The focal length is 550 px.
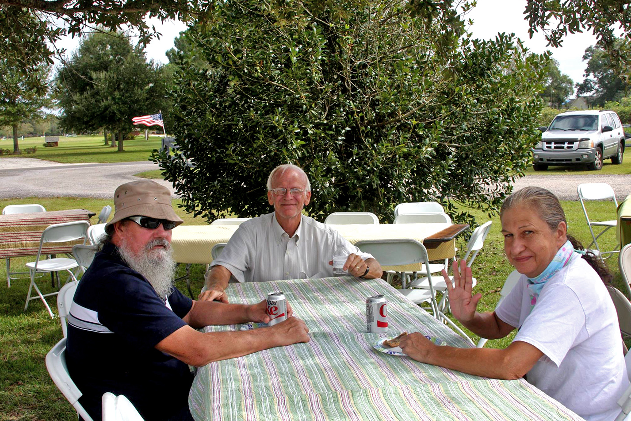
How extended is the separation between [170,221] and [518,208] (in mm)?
1456

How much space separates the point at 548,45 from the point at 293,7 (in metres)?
3.27

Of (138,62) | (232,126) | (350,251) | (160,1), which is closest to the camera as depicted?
(350,251)

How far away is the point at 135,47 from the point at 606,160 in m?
21.4

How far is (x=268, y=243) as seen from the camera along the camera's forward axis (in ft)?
12.3

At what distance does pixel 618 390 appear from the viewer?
1991 mm

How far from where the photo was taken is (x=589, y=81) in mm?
74670

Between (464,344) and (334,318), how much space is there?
72 cm

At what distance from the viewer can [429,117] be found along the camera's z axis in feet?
25.6

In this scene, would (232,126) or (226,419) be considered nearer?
(226,419)

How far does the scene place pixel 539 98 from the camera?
798cm

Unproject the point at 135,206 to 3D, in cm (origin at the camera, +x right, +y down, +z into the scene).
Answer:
(-76, -1, 233)

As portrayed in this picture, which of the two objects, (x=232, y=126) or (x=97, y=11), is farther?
(x=232, y=126)

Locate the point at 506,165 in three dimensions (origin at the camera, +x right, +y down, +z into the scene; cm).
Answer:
(280, -66, 806)

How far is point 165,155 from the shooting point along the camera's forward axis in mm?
7543

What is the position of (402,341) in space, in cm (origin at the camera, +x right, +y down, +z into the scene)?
(33, 50, 210)

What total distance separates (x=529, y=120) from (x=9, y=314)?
719 cm

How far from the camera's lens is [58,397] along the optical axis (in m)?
4.16

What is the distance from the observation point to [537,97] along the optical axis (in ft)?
26.4

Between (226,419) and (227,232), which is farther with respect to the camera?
(227,232)

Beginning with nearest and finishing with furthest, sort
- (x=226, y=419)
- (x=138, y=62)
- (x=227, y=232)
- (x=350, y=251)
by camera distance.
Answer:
(x=226, y=419)
(x=350, y=251)
(x=227, y=232)
(x=138, y=62)

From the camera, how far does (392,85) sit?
749cm

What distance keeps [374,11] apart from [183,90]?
9.12 ft
